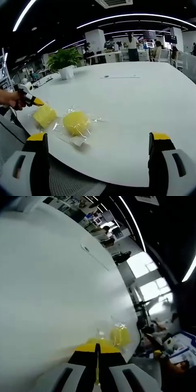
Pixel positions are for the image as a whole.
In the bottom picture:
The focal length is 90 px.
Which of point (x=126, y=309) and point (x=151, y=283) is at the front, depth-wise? The closer one is point (x=126, y=309).
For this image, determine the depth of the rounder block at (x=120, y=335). Its depth is about 24.7cm.
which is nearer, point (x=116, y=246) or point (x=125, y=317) Point (x=125, y=317) is in front.
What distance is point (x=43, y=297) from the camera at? Roughly 13.8cm from the viewpoint.
